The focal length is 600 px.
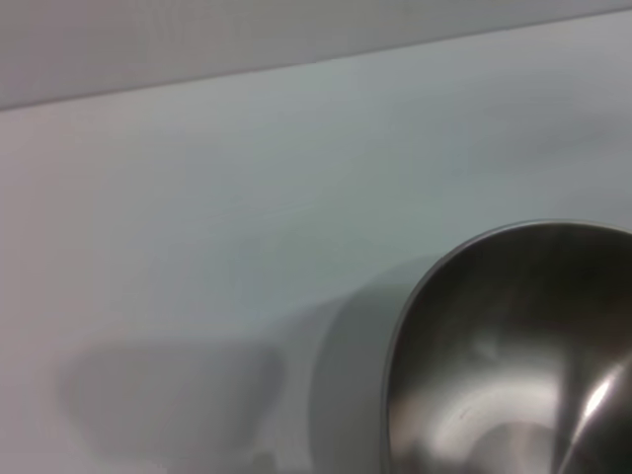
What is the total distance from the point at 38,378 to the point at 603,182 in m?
0.429

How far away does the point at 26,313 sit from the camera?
1.148 ft

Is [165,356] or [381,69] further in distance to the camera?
[381,69]

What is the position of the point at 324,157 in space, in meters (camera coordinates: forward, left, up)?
(0.456, -0.011, 0.062)

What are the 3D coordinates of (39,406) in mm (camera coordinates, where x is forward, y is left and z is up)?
(318, 141, -87)

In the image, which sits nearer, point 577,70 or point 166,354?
point 166,354

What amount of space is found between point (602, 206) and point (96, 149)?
15.01 inches

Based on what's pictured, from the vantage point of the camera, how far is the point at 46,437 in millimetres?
309

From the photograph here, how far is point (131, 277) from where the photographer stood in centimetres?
37.3

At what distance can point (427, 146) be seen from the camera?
1.564ft

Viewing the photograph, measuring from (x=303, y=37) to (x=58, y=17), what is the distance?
186 millimetres

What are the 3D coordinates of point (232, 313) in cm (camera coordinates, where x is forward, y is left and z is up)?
(36.7, 4.7, -4.5)

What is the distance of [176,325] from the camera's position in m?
0.357

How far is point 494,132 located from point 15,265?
1.211 feet

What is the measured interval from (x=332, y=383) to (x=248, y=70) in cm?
27.5

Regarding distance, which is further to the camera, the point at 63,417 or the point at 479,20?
the point at 479,20

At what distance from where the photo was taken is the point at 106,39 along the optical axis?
43.0 centimetres

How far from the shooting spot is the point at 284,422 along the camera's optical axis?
32.9cm

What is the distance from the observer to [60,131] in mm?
434

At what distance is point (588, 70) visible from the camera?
570 mm

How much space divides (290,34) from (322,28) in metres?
0.027
